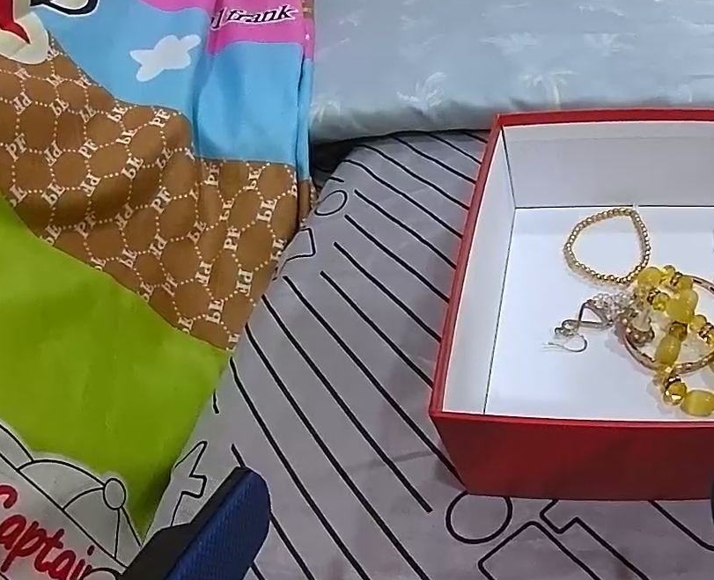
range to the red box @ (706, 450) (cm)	13
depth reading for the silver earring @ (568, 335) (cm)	24
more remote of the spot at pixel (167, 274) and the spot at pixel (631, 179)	spot at pixel (167, 274)
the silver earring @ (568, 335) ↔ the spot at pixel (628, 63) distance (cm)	23
